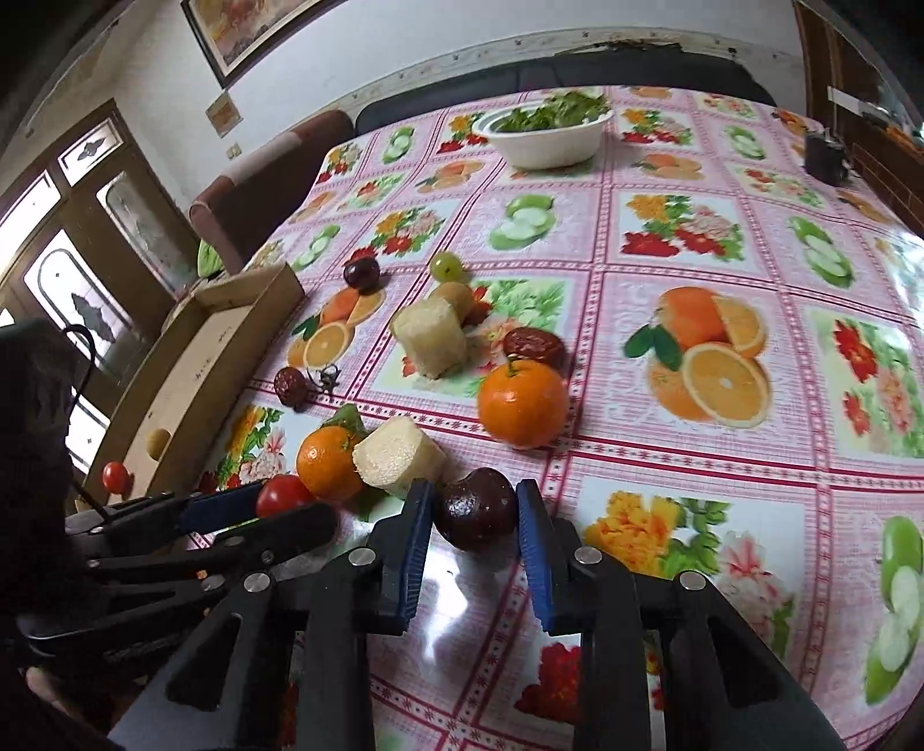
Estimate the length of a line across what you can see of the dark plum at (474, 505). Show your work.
Actual size: about 2.5 cm
Edge pixels: (462, 478), (491, 545)
Apparent size = sqrt((491 - 462)^2 + (545 - 478)^2) = 73 px
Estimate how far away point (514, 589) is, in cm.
11.5
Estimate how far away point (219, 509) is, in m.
0.131
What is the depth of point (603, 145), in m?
0.312
